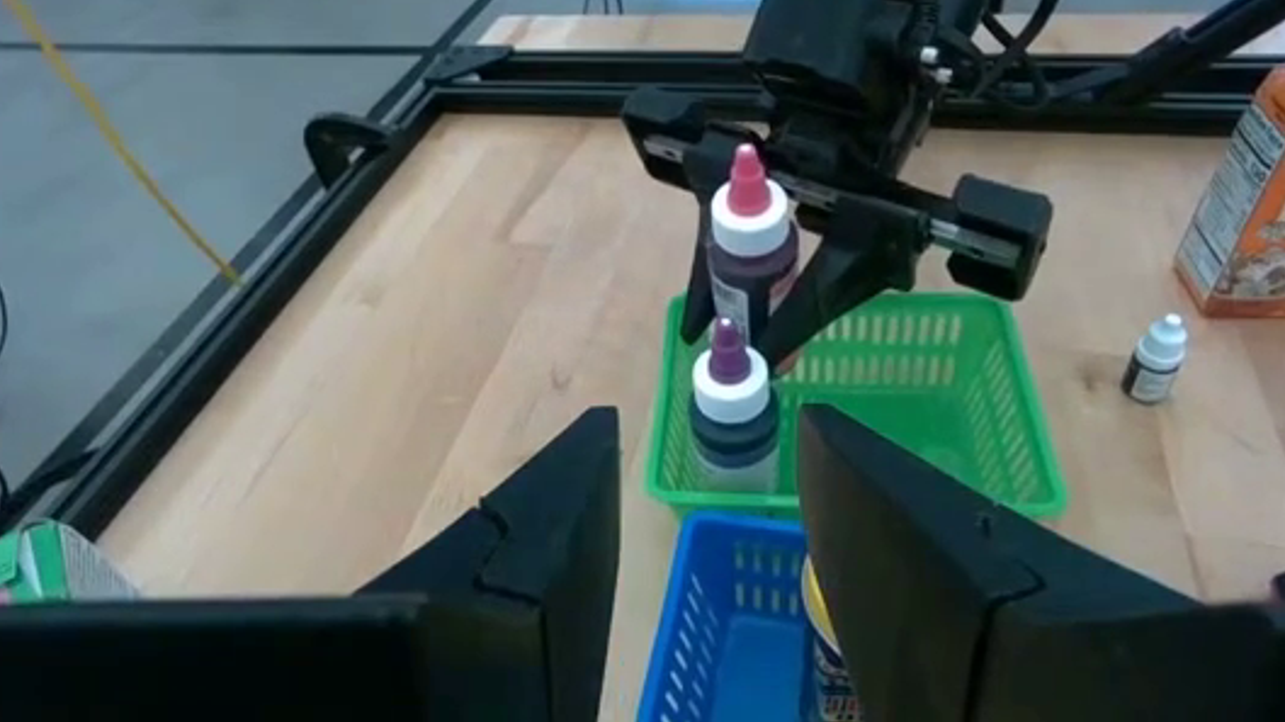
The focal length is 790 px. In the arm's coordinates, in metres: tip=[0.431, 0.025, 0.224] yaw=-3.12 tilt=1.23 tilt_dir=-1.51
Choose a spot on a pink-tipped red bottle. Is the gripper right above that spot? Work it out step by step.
Pink-tipped red bottle: at (751, 237)
Where the gripper would land: below the picture
Error right in the picture ≈ 0.023 m
Error up in the picture ≈ 0.152 m
Picture right, in the arm's axes = (cos(yaw), sin(yaw)) = (cos(-3.12), sin(-3.12)) = (-1.000, -0.022)
Picture up, in the arm's axes = (-sin(yaw), cos(yaw)) = (0.022, -1.000)
Move = error right × picture right + error up × picture up = 0.023 × (-1.000, -0.022) + 0.152 × (0.022, -1.000) = (-0.020, -0.153) m
Target = tip + move = (0.431, 0.025) + (-0.020, -0.153) = (0.411, -0.128) m
Distance to move = √((-0.020)² + (-0.153)²) = 0.154 m
Lined up (within 0.02 m)? 0.154 ≥ 0.02, so no
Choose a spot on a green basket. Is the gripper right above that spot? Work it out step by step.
Green basket: at (989, 433)
Where the gripper would land: below the picture
Error right in the picture ≈ 0.122 m
Error up in the picture ≈ 0.147 m
Picture right, in the arm's axes = (cos(yaw), sin(yaw)) = (cos(-3.12), sin(-3.12)) = (-1.000, -0.022)
Picture up, in the arm's axes = (-sin(yaw), cos(yaw)) = (0.022, -1.000)
Move = error right × picture right + error up × picture up = 0.122 × (-1.000, -0.022) + 0.147 × (0.022, -1.000) = (-0.119, -0.150) m
Target = tip + move = (0.431, 0.025) + (-0.119, -0.150) = (0.312, -0.125) m
Distance to move = √((-0.119)² + (-0.150)²) = 0.191 m
Lined up (within 0.02 m)? 0.191 ≥ 0.02, so no
